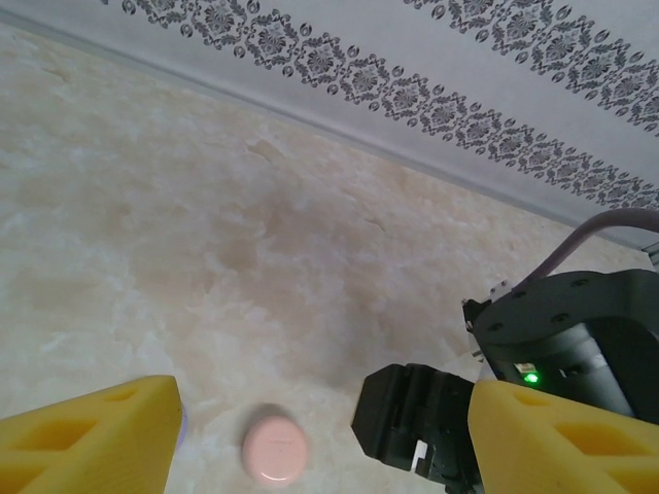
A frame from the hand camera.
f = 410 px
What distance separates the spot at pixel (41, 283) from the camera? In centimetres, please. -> Its depth is about 30.3cm.
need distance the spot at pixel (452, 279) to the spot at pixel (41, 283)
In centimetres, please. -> approx 41.7cm
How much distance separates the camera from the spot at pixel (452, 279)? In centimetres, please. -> About 49.4cm.
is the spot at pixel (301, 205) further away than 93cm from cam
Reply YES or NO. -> NO
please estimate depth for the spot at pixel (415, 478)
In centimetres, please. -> The depth is 35.2cm.
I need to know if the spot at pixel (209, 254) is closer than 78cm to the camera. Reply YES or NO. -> YES
